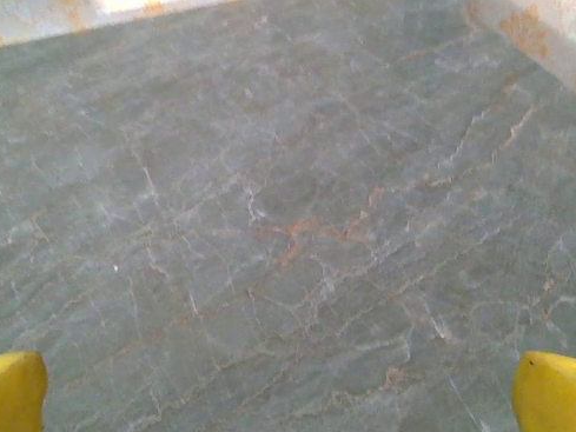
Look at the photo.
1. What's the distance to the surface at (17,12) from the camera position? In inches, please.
Approximately 14.7 inches.
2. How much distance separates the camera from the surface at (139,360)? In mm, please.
Approximately 187 millimeters.
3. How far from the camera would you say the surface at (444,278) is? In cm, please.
Approximately 20.8 centimeters.
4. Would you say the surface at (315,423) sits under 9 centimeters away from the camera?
No.
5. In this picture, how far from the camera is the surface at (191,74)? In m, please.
Approximately 0.322 meters.
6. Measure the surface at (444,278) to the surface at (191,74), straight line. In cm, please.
Approximately 22.0 centimeters.
